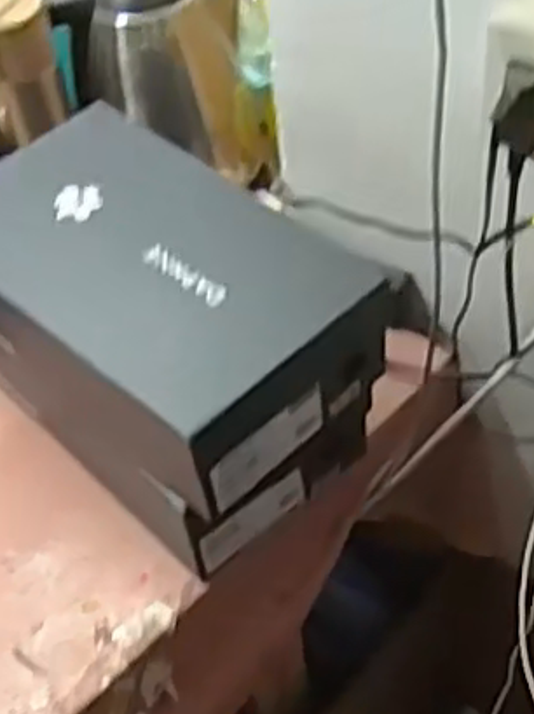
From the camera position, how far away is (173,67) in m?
0.96

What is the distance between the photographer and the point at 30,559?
2.661 feet

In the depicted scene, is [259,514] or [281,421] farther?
[259,514]

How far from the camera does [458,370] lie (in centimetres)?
89.8

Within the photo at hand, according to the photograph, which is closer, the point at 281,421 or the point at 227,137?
the point at 281,421

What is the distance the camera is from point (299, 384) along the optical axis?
68.1 centimetres

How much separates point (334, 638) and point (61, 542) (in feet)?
1.35

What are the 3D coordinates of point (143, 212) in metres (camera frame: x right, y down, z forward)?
(-0.086, -0.099, 0.775)

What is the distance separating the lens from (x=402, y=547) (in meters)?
1.05

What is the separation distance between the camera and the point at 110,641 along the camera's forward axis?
742mm

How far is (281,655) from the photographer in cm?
89.0

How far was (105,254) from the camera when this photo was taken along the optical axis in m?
0.77

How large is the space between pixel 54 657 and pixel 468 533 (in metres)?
0.45

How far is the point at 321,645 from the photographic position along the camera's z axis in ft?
3.66

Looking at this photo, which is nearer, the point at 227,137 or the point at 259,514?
the point at 259,514

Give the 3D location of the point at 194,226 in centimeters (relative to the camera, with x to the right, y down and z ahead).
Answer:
(-5.1, -9.0, 77.8)

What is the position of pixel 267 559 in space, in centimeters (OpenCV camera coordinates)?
(0.0, 15.9, 80.3)

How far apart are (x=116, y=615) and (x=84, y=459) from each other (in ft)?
0.48

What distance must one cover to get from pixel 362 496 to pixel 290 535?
0.07 m

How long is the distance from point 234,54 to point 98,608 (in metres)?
0.51

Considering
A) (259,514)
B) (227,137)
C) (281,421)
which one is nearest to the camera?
(281,421)

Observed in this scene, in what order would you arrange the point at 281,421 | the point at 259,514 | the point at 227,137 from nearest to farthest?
the point at 281,421, the point at 259,514, the point at 227,137

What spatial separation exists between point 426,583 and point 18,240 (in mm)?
546
